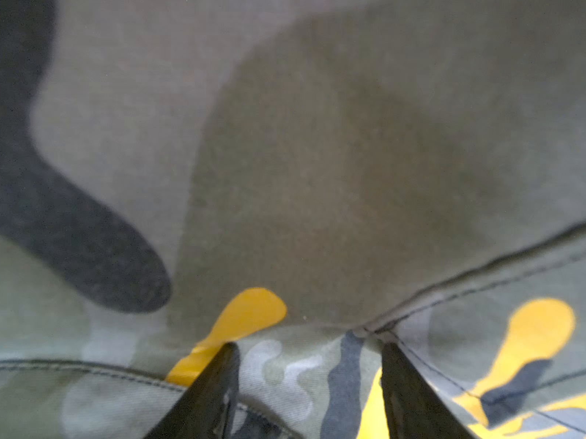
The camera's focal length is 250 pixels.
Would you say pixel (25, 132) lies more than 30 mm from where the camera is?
yes
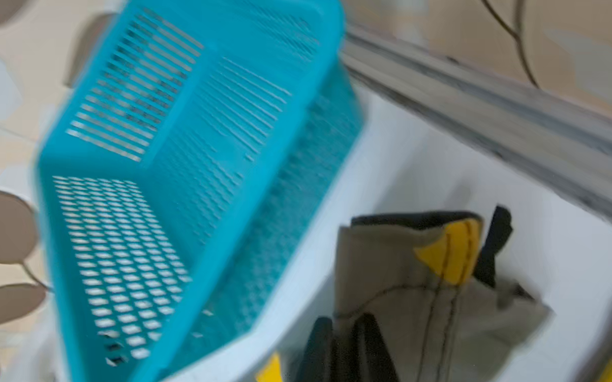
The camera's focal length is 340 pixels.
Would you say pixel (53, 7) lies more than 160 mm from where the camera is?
yes
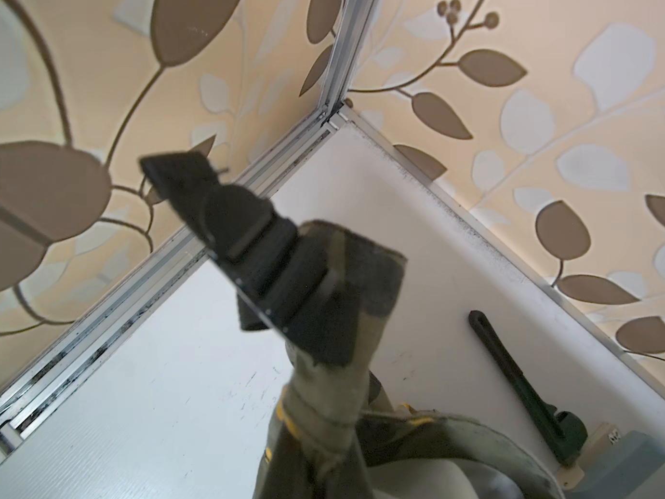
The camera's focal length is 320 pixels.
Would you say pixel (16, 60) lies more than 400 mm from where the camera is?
no
